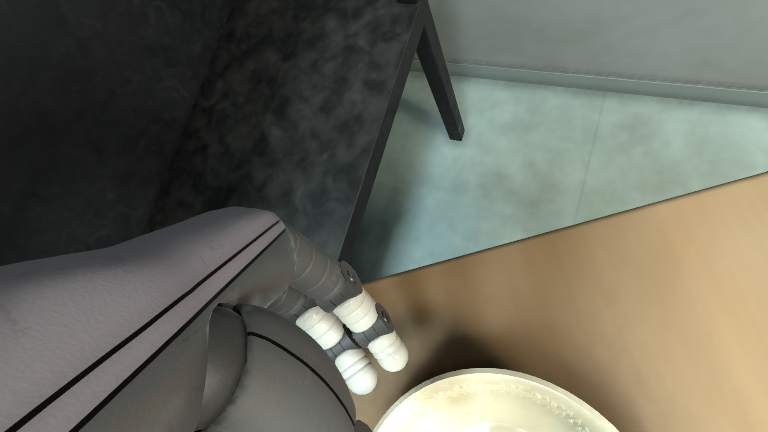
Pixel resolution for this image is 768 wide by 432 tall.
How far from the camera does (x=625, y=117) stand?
43.88 inches

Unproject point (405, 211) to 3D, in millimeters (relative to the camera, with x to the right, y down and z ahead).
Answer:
(68, -14, 1254)

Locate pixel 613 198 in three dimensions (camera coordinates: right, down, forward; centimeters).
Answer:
(62.3, -4.7, 107.6)

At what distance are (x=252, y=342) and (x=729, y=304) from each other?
0.200m

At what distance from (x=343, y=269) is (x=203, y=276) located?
0.086 meters

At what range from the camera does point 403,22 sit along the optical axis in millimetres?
697

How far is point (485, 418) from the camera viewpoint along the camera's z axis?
7.21 inches

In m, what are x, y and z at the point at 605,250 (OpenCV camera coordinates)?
(0.107, 0.017, 0.191)

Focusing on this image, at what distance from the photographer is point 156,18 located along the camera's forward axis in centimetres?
70.2

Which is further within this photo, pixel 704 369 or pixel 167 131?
pixel 167 131

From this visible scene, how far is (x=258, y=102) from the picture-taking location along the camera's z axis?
2.488 ft

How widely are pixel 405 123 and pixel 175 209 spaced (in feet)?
2.607

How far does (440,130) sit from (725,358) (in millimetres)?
1164

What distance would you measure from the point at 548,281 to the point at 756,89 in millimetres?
1184

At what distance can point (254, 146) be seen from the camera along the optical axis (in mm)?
736

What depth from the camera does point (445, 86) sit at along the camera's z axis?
0.958 metres

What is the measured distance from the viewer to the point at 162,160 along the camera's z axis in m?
0.777

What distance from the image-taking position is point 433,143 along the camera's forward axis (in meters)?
1.278

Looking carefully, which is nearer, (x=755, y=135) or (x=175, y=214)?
(x=175, y=214)

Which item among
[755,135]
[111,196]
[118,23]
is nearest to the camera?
[118,23]

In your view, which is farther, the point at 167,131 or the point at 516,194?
the point at 516,194

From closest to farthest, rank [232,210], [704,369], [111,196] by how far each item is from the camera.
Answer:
[232,210] → [704,369] → [111,196]

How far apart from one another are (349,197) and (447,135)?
27.93 inches
